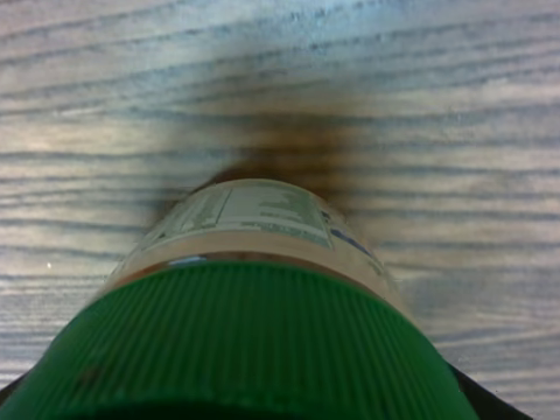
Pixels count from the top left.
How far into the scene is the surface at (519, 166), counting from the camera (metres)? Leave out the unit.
0.107

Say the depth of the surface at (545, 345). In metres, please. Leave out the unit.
0.122

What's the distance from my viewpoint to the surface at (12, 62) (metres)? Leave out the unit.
0.101

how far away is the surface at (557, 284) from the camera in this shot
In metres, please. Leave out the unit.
0.117

